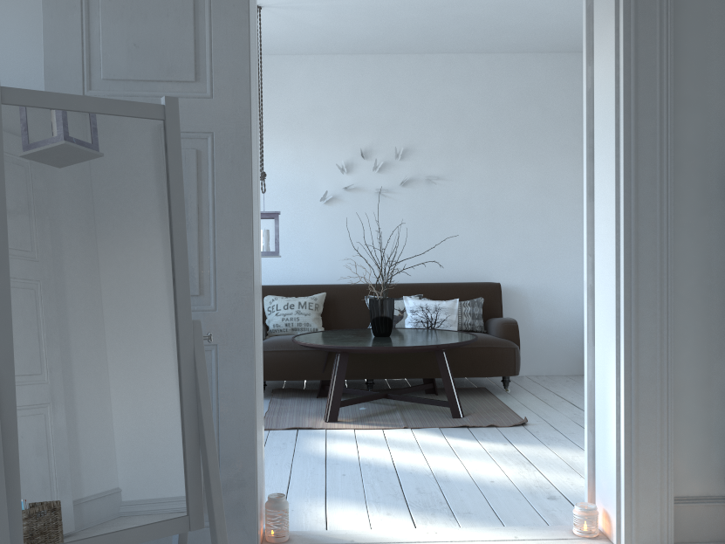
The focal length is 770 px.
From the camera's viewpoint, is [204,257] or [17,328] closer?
[17,328]

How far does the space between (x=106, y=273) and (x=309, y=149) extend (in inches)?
193

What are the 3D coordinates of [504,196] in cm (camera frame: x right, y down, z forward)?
(124, -66, 678)

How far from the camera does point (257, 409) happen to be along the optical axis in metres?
2.78

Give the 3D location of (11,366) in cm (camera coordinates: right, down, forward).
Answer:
(-80, 22, 174)

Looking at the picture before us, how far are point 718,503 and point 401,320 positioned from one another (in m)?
3.60

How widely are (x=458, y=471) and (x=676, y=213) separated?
1.69 m

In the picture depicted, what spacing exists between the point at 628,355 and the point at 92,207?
1874mm

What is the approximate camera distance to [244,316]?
2635 millimetres

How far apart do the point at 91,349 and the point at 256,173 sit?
120cm

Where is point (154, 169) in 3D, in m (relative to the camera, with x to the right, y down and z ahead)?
(-0.54, -0.27, 2.01)

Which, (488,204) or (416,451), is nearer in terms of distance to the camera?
(416,451)

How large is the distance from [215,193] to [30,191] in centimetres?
85

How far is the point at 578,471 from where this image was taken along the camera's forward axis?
382 cm

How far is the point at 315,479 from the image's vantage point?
3686 mm

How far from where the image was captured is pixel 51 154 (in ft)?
6.08

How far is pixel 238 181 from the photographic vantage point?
103 inches

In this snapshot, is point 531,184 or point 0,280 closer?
point 0,280

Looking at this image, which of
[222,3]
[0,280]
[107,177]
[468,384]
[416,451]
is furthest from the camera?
[468,384]

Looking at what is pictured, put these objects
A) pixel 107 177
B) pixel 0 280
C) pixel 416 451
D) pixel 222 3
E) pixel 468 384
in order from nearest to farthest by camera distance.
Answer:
pixel 0 280
pixel 107 177
pixel 222 3
pixel 416 451
pixel 468 384

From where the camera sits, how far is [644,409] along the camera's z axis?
275 cm

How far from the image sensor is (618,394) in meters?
2.79

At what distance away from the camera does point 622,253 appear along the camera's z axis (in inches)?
108
